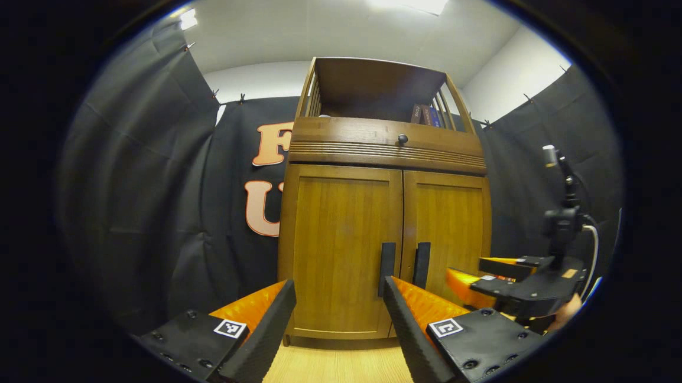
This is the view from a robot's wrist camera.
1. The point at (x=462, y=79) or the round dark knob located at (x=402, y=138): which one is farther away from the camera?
point at (x=462, y=79)
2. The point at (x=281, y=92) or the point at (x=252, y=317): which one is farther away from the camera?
point at (x=281, y=92)
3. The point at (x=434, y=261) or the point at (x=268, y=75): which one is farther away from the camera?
point at (x=268, y=75)
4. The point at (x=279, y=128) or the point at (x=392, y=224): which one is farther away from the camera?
point at (x=279, y=128)
